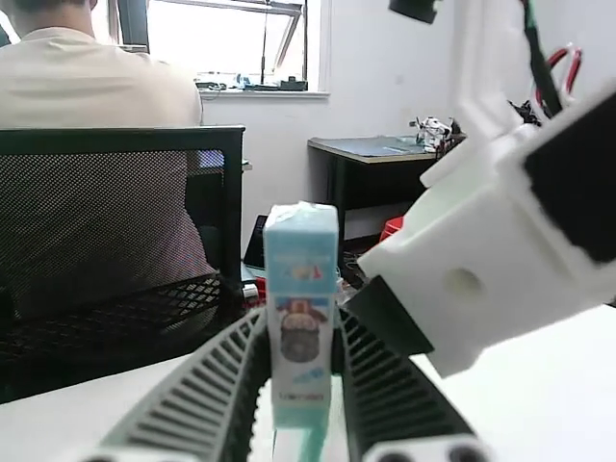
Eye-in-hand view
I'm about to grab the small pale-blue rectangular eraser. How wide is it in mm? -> ~17 mm
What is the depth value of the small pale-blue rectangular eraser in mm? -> ~106 mm
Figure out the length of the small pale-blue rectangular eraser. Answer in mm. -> ~64 mm
